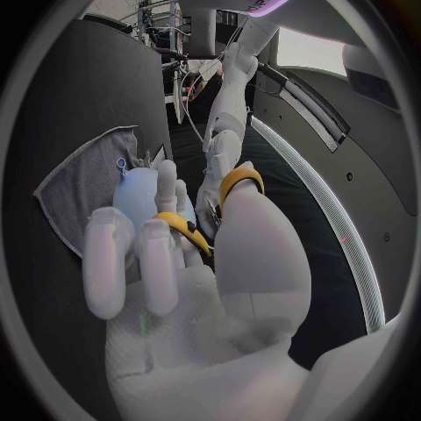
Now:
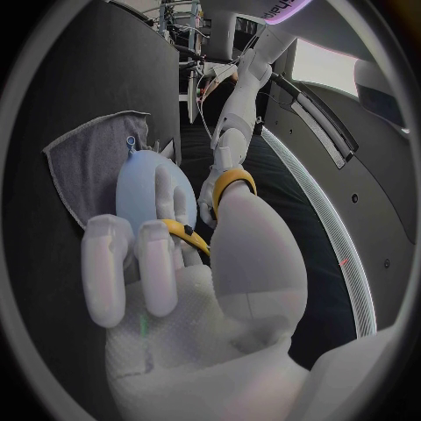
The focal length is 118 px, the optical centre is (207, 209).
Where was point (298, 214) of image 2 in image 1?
[295, 199]
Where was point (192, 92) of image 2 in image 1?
[178, 92]
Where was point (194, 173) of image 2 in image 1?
[188, 174]
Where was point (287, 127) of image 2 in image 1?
[276, 114]
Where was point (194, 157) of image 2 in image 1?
[186, 157]
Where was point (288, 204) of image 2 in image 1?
[283, 191]
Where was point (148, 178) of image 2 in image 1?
[143, 198]
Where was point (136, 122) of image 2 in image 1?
[124, 137]
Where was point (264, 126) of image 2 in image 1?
[253, 116]
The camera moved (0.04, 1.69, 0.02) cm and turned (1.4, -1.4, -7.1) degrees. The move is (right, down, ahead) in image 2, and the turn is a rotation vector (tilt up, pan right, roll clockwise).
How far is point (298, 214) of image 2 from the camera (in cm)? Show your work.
Match in image 1: (295, 199)
Lens distortion: too large to triangulate
Depth ≈ 114.7 cm
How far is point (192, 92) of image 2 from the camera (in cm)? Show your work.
Match in image 1: (178, 92)
Lens distortion: too large to triangulate
Depth ≈ 121.6 cm
